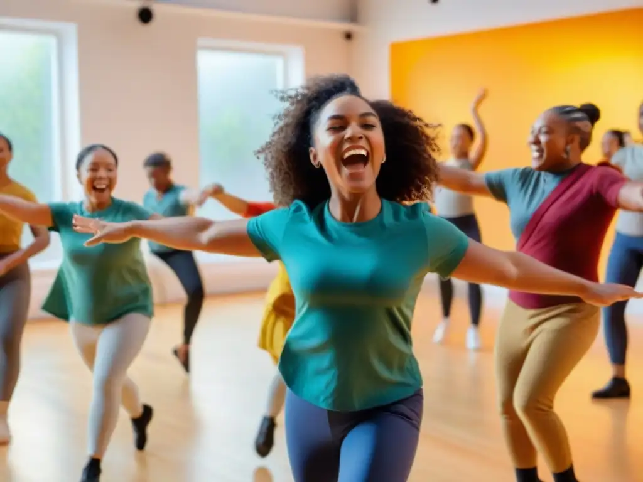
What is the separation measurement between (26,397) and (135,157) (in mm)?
3656

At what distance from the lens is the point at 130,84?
7922 mm

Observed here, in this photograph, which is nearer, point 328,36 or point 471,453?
point 471,453

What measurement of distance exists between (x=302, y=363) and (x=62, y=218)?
1.69 meters

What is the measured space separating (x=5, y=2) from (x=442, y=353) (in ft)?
15.5

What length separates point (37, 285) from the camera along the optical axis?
7379 mm

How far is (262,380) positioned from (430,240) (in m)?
3.38

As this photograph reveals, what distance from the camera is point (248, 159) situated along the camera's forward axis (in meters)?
9.24

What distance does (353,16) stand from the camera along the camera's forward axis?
959cm

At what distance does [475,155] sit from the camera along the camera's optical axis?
6.15 metres

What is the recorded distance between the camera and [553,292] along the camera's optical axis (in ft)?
6.63

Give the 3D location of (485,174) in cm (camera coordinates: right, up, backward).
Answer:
(59, 24, -304)

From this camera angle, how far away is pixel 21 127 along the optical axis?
304 inches

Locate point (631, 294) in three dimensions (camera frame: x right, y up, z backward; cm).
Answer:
(77, -13, -210)

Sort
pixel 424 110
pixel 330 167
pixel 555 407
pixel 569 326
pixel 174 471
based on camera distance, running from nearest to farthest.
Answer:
pixel 330 167
pixel 569 326
pixel 174 471
pixel 555 407
pixel 424 110

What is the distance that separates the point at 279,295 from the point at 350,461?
165 centimetres

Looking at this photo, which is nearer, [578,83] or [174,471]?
[174,471]

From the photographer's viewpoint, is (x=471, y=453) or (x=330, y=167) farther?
(x=471, y=453)

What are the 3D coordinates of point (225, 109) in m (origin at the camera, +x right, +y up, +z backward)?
(-1.02, 1.41, -9.02)

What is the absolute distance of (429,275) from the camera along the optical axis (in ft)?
29.6

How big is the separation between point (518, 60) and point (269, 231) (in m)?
6.69

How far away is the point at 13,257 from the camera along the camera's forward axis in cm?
385

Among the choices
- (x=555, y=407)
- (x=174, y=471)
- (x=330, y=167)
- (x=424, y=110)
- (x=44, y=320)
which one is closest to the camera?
(x=330, y=167)
